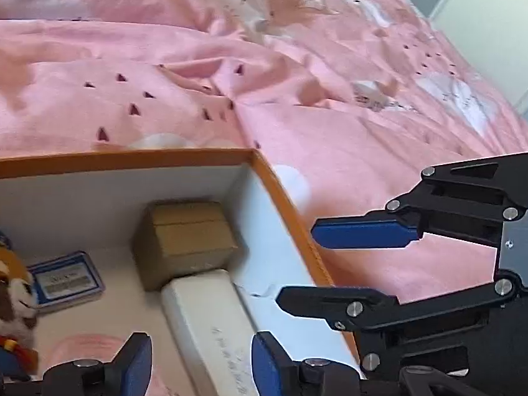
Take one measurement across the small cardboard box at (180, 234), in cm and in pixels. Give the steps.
True span: about 5.6 cm
Endpoints: (170, 202), (194, 274)
Span in the image = sqrt((194 - 170)^2 + (274 - 202)^2) = 76 px
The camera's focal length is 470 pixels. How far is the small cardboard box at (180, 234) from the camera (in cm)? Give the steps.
Distance from the camera = focal length * true span / span in the image = 470 * 5.6 / 76 = 34.6 cm
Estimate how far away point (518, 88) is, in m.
1.757
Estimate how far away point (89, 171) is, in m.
0.277
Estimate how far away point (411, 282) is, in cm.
34.4
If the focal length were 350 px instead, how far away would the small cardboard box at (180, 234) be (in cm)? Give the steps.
Distance from the camera = focal length * true span / span in the image = 350 * 5.6 / 76 = 25.8 cm
